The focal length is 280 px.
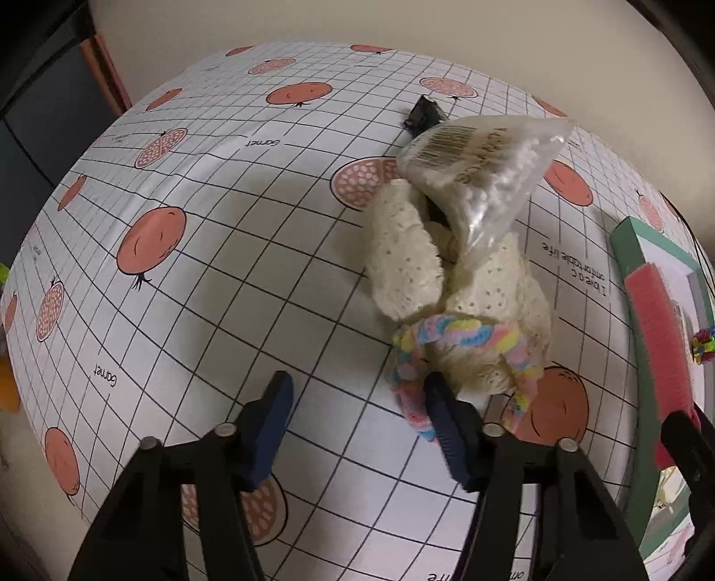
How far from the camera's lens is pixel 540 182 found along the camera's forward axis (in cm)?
17.8

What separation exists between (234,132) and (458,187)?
218 millimetres

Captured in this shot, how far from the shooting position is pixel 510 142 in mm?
86

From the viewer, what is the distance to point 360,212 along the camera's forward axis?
0.16 m

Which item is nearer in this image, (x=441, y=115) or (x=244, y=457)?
(x=244, y=457)

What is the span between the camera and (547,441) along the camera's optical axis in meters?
0.11

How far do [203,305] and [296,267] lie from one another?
0.06 m

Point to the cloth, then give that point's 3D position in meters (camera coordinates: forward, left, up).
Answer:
(447, 277), at (0.104, -0.036, 0.012)

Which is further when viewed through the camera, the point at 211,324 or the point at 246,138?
the point at 246,138

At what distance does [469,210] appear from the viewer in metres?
0.09

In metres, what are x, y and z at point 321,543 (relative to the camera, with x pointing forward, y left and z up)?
(0.096, 0.017, -0.114)

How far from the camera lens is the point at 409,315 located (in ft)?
0.35

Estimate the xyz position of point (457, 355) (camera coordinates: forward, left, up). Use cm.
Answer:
(10.2, -4.0, -1.9)

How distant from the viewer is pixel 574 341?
0.427 ft

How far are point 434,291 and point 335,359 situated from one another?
57 mm

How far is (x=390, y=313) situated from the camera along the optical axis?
11.0 centimetres

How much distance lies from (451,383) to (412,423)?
2.5 centimetres

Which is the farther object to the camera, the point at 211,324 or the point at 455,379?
the point at 211,324

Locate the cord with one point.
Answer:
(474, 336)
